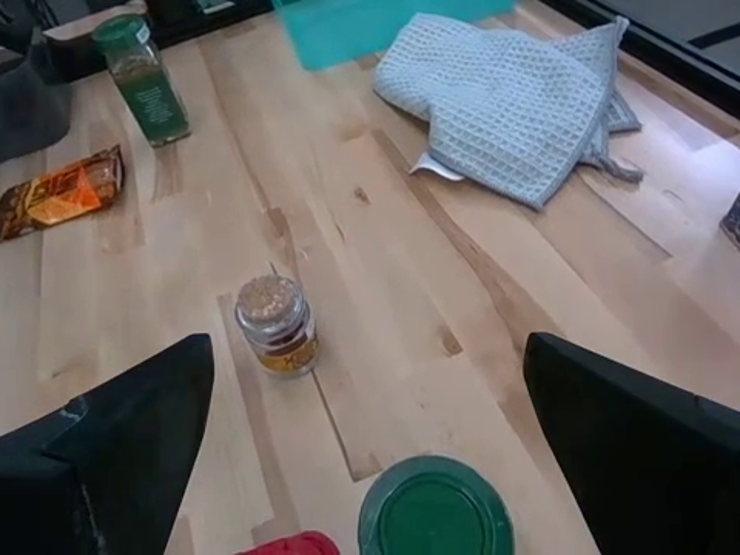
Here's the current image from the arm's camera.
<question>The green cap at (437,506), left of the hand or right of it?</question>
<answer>Right, I think.</answer>
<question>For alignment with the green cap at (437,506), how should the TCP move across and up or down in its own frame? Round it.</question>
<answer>The gripper should go 2 cm to the right and 6 cm down.</answer>
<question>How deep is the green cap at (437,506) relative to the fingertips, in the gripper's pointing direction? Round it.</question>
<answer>Estimated 2 cm.</answer>
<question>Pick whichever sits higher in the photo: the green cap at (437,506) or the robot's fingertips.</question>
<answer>The robot's fingertips are higher in the photo.</answer>
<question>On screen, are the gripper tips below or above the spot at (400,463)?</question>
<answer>The gripper tips appear above the spot at (400,463) in the shot.</answer>
